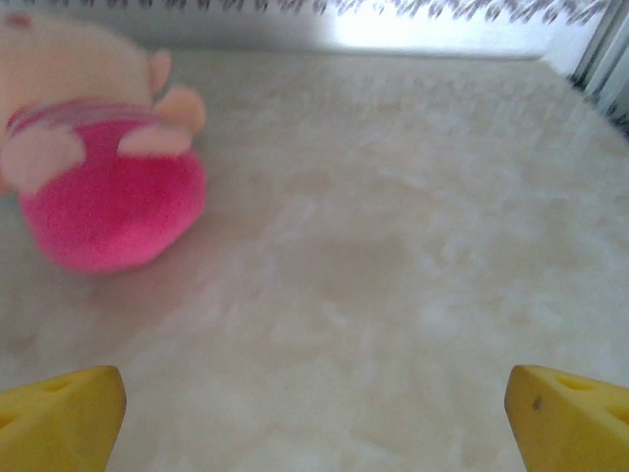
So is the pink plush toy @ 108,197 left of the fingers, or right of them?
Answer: Left!
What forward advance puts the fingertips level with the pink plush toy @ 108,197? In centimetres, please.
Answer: It's 8.9 centimeters.
